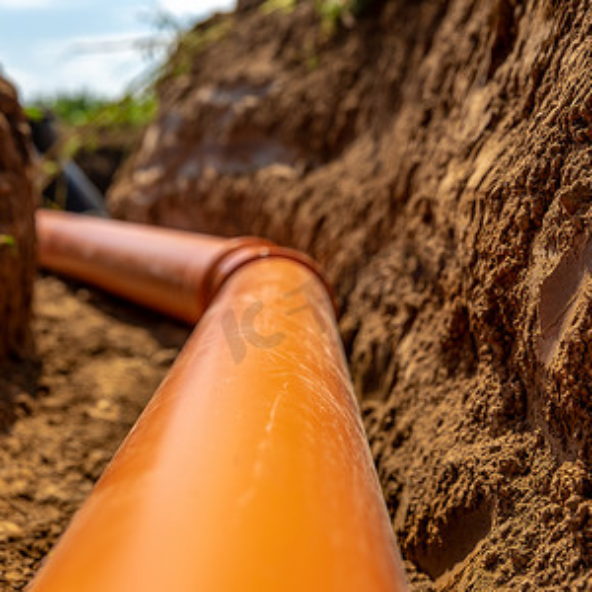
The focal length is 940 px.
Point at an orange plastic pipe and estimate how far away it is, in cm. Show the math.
Location: (137, 259)
Edges: (38, 239), (271, 245)
Span in the image = sqrt((271 - 38)**2 + (245 - 239)**2) = 233 px
Physical span ~ 42.1 cm
Depth = focal length * physical span / span in the image = 940 * 42.1 / 233 = 169.8 cm
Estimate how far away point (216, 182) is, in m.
1.98
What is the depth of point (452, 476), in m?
1.07
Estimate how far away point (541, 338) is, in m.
1.03
